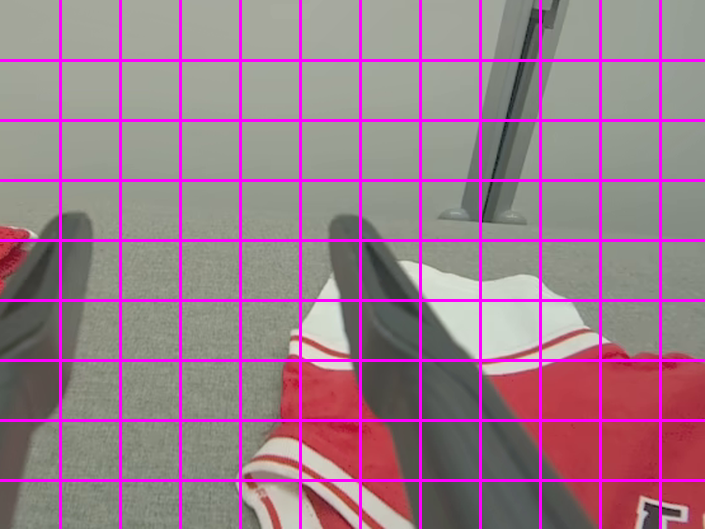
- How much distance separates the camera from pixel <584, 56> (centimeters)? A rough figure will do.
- 73 centimeters
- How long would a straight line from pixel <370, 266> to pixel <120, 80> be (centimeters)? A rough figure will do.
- 68 centimeters
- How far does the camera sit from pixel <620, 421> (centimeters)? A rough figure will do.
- 30 centimeters
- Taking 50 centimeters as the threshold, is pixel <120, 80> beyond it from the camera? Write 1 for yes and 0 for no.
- 1
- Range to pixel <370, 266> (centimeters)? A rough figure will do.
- 9 centimeters
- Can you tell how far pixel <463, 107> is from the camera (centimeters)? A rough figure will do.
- 74 centimeters
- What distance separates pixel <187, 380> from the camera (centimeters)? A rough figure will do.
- 30 centimeters
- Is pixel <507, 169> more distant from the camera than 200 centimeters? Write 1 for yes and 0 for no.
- 0
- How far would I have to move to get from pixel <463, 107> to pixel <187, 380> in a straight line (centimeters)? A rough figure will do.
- 55 centimeters
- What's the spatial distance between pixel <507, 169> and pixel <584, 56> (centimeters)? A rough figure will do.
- 15 centimeters
